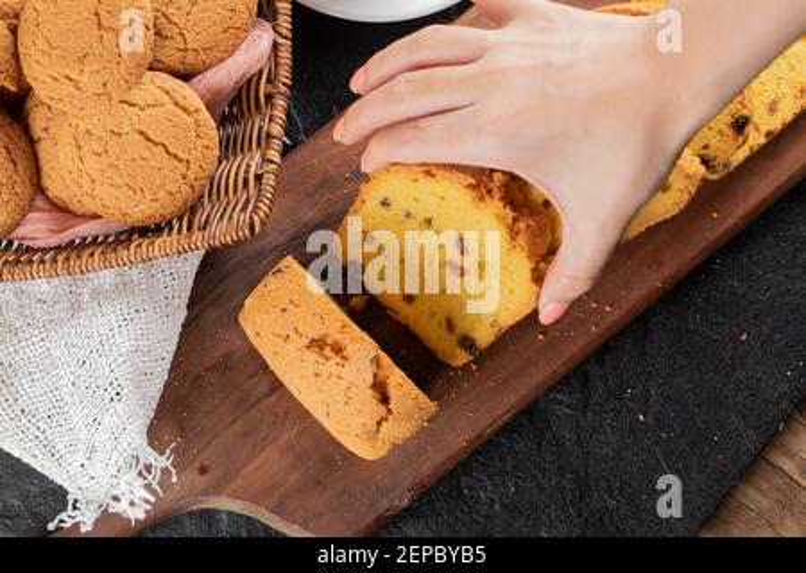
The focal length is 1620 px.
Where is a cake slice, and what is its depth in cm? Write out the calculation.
Location: (459, 251)
Endpoints: (385, 169), (514, 323)
Size in pixels = √((514 - 385)² + (323 - 169)²) = 201 px
Actual size ≈ 9.3 cm
Depth = focal length · actual size / size in pixels = 1620 · 9.3 / 201 = 75.0 cm
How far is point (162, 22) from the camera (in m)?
0.699
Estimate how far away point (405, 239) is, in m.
0.770
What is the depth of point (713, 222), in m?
0.812
